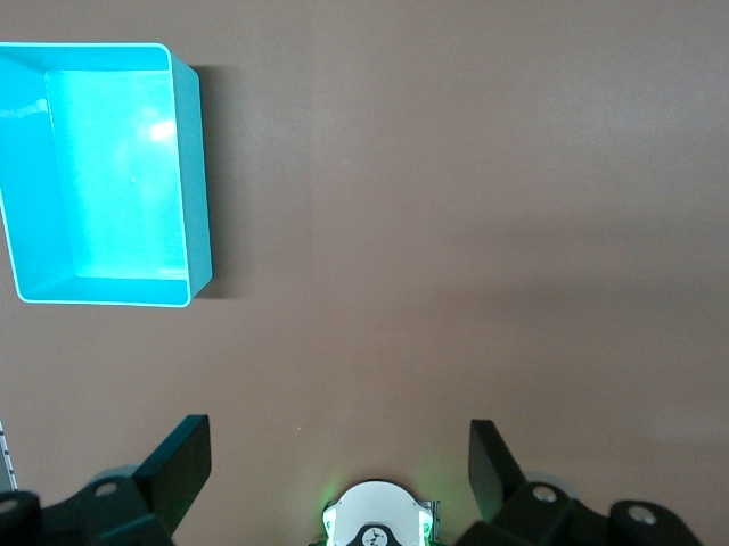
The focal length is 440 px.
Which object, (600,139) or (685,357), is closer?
(600,139)

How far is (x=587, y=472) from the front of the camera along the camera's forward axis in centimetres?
73.0

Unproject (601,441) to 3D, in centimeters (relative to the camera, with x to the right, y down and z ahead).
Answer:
(38.2, 26.8, 71.5)

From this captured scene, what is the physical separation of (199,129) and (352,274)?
29.7 cm

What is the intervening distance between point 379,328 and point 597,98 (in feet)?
1.457

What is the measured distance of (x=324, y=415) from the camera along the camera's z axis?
0.725m

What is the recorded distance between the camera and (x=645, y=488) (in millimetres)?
732

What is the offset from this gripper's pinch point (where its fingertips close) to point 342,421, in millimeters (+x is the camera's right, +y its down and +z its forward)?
(-32, 174, 562)

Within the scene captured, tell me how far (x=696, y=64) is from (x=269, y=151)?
58.5 centimetres

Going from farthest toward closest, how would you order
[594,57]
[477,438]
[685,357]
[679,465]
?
1. [679,465]
2. [685,357]
3. [594,57]
4. [477,438]

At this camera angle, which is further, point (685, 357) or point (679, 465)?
point (679, 465)

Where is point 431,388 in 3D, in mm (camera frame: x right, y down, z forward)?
(101, 177, 705)

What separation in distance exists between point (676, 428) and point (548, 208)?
42.2 centimetres

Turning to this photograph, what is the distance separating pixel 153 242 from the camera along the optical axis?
66.7cm

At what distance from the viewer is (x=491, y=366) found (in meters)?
0.692

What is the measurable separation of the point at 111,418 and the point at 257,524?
31.7cm

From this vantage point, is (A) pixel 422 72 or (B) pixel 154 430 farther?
(B) pixel 154 430

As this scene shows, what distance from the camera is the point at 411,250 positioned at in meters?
0.654

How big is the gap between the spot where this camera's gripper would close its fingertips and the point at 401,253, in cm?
50.4

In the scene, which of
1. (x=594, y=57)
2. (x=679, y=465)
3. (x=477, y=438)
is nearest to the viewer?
(x=477, y=438)

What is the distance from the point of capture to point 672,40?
0.572 m

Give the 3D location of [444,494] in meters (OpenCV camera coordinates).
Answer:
(0.131, 0.371, 0.752)

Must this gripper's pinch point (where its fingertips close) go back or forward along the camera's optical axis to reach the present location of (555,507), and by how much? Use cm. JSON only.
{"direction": "back", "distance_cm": 6.4}

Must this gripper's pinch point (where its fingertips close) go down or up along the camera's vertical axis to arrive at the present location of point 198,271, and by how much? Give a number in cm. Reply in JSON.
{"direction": "up", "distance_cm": 7.1}

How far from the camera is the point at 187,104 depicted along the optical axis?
56.3 centimetres

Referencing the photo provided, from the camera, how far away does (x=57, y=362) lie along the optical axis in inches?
28.46

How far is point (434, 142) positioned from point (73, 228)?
554mm
